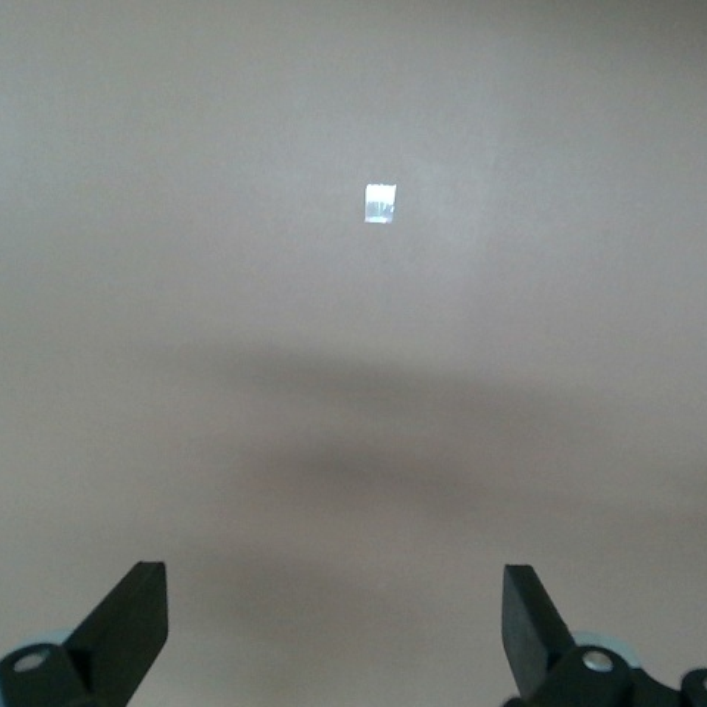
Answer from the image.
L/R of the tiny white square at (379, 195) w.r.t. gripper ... Right.
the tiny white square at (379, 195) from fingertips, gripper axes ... 1.5 cm to the right / 17.2 cm up / 33.0 cm forward.
